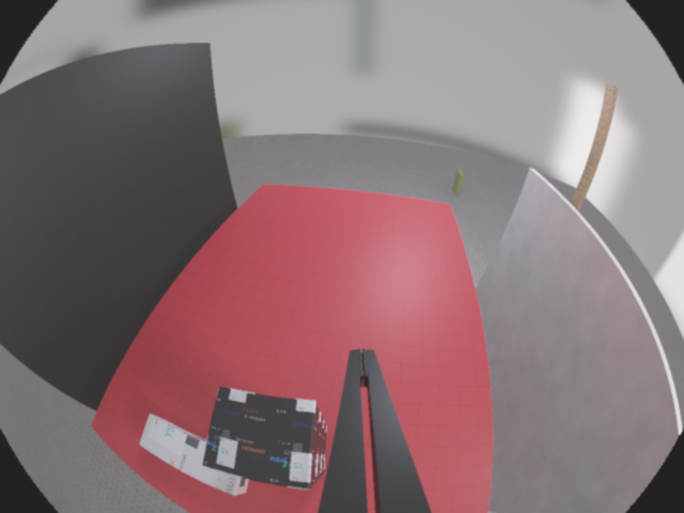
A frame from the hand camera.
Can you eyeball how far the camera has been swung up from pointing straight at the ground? 48°
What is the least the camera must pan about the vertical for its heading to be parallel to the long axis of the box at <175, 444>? 83°
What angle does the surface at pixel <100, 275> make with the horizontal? 90°
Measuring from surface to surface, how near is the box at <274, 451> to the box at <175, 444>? 1.9 cm
